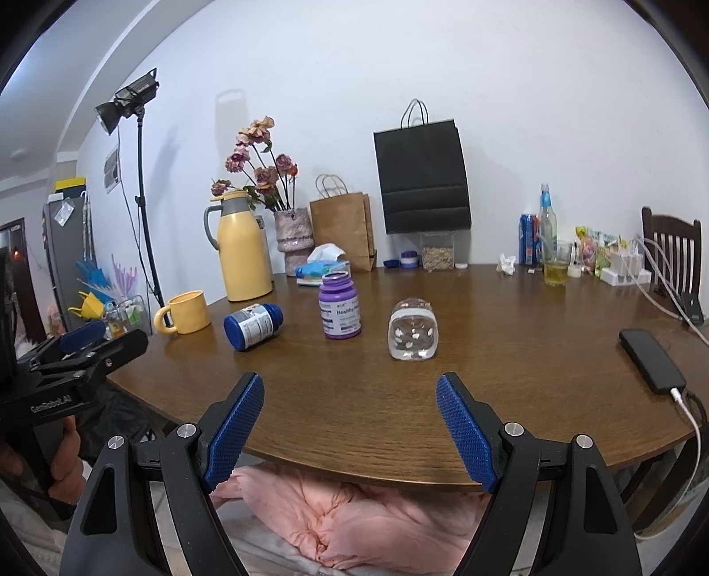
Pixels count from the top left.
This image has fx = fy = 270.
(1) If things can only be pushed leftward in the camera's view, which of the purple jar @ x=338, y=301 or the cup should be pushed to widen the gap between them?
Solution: the cup
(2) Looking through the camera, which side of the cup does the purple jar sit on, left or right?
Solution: right
